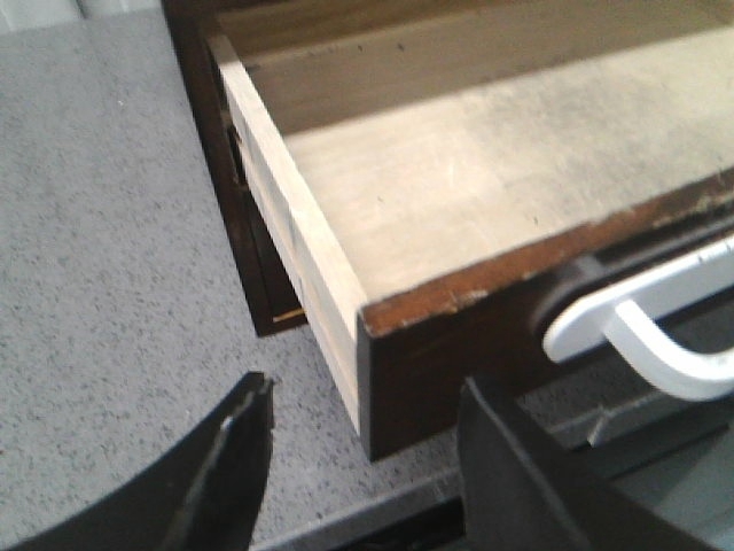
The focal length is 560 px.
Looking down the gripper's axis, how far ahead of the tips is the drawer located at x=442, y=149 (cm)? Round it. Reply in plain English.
Along the tool axis, the drawer located at x=442, y=149 sits beyond the tool tip by 19 cm.
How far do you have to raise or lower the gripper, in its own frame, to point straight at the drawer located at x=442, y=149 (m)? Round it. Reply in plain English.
The TCP, moving up or down in the tool frame to center on the drawer located at x=442, y=149, needs to go 0.02 m up.
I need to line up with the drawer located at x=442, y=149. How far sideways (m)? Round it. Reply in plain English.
The side offset from the fingertips to the drawer located at x=442, y=149 works out to 0.04 m right.
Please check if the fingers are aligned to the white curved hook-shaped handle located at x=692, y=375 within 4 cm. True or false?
False
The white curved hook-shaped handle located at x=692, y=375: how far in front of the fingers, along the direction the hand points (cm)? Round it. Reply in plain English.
To be level with the white curved hook-shaped handle located at x=692, y=375, the gripper must still advance 3 cm.
